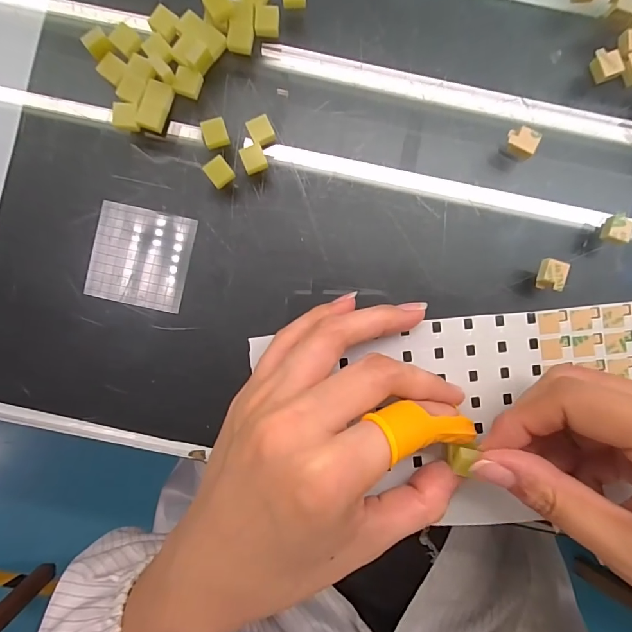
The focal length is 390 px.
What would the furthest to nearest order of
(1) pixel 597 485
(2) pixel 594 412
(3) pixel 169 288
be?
1. (3) pixel 169 288
2. (1) pixel 597 485
3. (2) pixel 594 412

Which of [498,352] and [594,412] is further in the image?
[498,352]

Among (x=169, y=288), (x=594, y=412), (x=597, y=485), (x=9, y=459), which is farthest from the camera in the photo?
(x=169, y=288)

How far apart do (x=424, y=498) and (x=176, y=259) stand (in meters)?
2.438

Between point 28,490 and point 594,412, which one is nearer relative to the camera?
point 594,412

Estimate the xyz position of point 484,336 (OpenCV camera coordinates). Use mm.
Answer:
(77, 9, 175)

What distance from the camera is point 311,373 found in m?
0.146

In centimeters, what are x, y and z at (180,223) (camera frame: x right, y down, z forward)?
(-82.5, -56.4, 234.2)

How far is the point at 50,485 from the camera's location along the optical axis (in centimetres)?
138.5

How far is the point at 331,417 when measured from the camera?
0.133 meters

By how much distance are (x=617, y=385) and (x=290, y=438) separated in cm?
11.8

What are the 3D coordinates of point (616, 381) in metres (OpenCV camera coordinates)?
(0.110, 0.024, 0.141)

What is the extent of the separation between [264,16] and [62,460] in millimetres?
1659

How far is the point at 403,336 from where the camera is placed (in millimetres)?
175

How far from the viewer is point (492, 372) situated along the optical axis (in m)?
0.176

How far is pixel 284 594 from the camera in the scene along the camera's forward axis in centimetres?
13.5

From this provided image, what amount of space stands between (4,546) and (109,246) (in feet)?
5.243

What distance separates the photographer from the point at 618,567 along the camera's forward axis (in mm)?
122

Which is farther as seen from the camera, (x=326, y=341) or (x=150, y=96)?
(x=150, y=96)

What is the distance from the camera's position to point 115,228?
2322mm

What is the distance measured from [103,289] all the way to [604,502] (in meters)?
2.560

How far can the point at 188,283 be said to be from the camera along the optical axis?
2.407 metres
